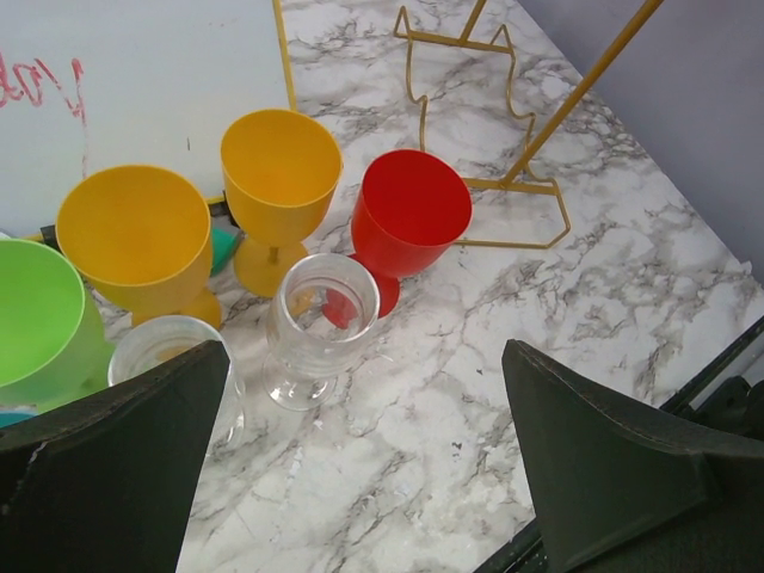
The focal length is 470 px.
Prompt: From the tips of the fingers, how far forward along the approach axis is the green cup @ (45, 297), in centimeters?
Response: 10.6

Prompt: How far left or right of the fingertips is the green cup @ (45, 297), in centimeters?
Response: left 21.0

